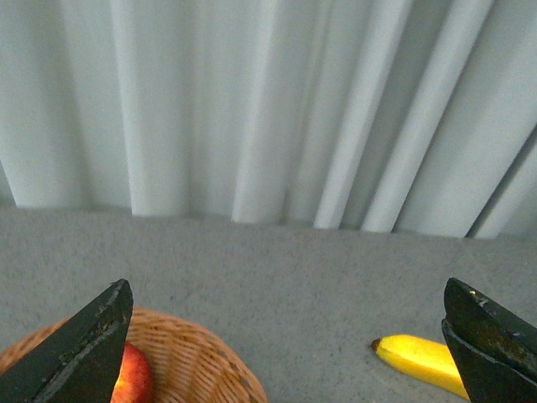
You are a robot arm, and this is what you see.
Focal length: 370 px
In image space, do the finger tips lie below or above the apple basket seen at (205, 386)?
above
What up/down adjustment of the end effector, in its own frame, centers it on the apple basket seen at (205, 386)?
21.1 centimetres down
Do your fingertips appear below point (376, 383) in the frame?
no
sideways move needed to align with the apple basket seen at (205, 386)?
4.4 centimetres to the left
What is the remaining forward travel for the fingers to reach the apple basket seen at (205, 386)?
roughly 11.3 centimetres
